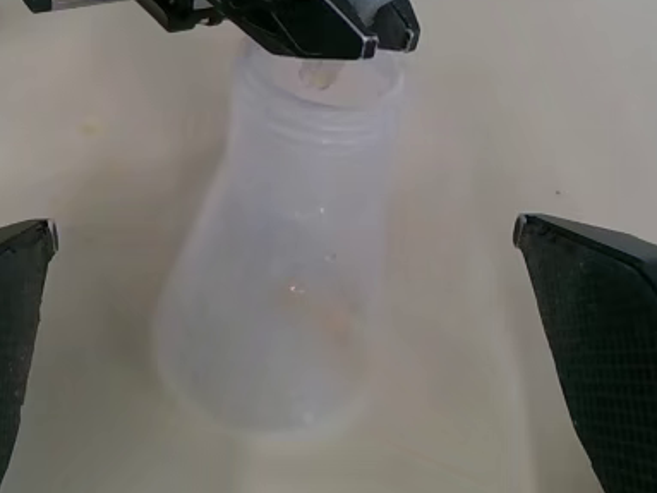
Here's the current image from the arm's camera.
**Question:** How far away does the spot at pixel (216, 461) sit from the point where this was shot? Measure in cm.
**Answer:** Its depth is about 23.4 cm.

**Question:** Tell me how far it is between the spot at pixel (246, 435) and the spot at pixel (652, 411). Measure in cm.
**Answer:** That's roughly 18.7 cm.

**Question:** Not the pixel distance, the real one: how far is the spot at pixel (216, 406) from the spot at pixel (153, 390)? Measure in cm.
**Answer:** About 2.4 cm apart.

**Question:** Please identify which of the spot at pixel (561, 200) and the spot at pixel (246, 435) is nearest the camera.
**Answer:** That's the spot at pixel (246, 435).

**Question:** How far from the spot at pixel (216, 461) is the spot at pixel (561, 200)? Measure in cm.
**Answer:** Close to 22.5 cm.

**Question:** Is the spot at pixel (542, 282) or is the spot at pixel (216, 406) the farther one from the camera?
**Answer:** The spot at pixel (216, 406) is farther.

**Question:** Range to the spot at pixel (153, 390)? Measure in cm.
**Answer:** About 24.6 cm from the camera.

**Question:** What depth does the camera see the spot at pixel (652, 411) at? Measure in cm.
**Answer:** Looks like 7.3 cm.

